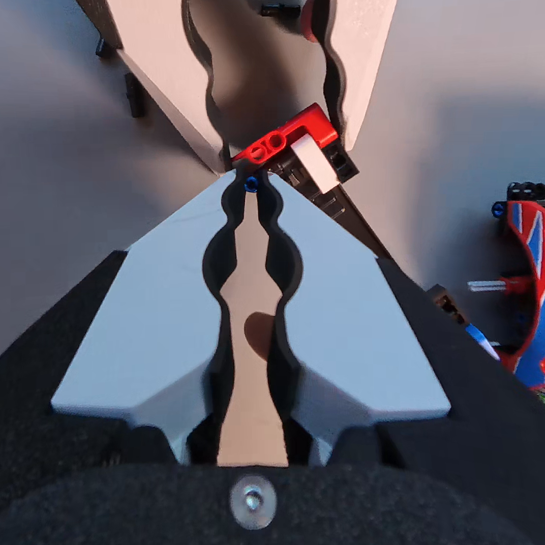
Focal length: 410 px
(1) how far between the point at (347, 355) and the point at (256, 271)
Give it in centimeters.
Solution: 10.1 cm
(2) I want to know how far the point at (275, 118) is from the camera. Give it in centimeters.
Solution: 16.4 cm
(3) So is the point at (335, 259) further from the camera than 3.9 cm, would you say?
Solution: yes
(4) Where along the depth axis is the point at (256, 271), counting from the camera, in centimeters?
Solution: 17.4 cm
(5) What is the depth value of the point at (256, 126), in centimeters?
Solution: 16.3 cm
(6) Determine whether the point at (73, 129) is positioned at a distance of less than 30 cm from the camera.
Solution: yes
